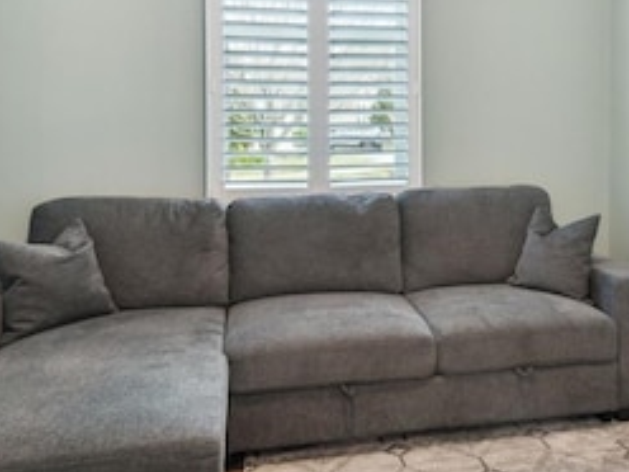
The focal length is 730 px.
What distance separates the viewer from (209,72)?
344cm

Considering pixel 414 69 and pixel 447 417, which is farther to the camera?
pixel 414 69

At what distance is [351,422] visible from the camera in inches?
112

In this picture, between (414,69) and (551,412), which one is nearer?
(551,412)

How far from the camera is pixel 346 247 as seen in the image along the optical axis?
333 centimetres

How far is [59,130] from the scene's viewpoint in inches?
135

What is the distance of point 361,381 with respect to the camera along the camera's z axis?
279 centimetres

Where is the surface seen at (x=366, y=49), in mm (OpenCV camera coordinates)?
(269, -927, 3509)

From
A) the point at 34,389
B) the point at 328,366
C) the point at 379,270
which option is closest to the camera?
the point at 34,389

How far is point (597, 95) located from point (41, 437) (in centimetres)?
300

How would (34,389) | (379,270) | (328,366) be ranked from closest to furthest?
(34,389)
(328,366)
(379,270)

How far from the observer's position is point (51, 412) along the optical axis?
2.09 metres

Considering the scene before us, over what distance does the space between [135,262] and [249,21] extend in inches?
47.7

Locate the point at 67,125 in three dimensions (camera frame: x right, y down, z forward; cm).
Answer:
(-108, -52, 344)

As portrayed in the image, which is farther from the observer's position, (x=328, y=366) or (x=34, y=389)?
(x=328, y=366)

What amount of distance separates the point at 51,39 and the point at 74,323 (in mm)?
1307

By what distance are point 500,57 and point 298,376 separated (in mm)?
1945

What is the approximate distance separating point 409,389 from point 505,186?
1243mm

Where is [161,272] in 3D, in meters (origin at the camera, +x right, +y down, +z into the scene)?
(-0.61, 0.13, 3.22)

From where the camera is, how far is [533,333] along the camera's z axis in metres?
2.82

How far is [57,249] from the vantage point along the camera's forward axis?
2.99m

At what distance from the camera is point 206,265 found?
3.26 metres

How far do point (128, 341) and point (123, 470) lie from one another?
774mm
